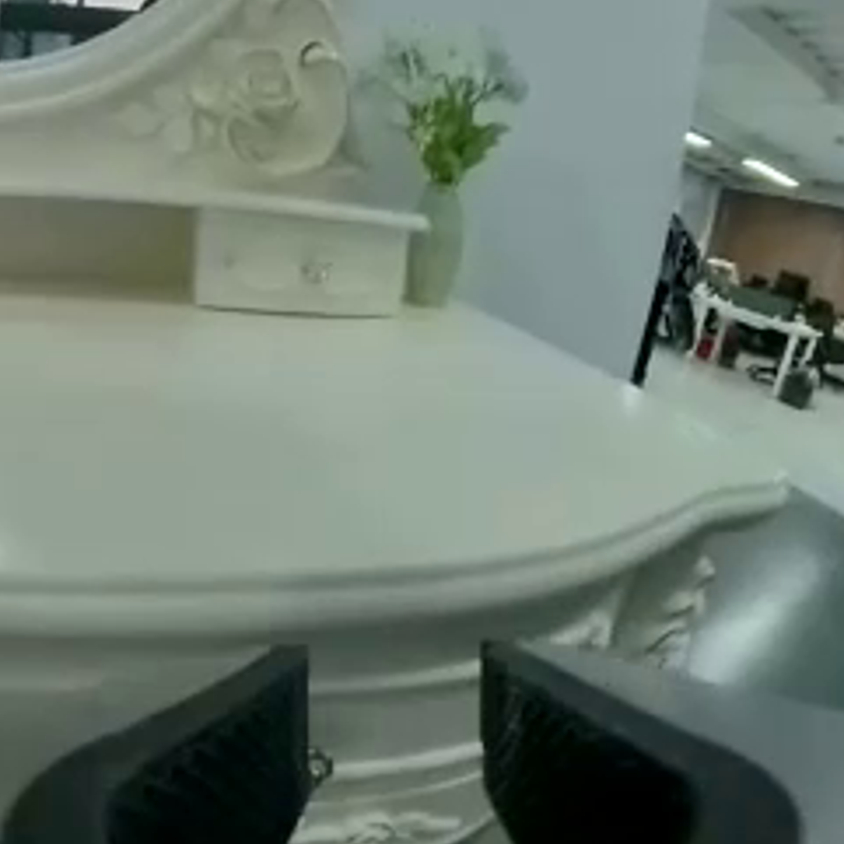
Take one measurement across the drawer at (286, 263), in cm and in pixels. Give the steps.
Physical size ≈ 16.7 cm
Opposite edges: (198, 257), (404, 272)
Size in the image = √((404 - 198)² + (272 - 257)²) = 207 px
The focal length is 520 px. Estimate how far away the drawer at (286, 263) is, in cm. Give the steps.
Depth = focal length · physical size / size in the image = 520 · 16.7 / 207 = 42.0 cm
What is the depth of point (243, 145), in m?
0.446
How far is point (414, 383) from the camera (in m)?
0.311
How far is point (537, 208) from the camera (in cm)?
63.5
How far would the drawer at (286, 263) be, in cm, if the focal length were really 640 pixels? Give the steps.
Depth = focal length · physical size / size in the image = 640 · 16.7 / 207 = 51.6 cm
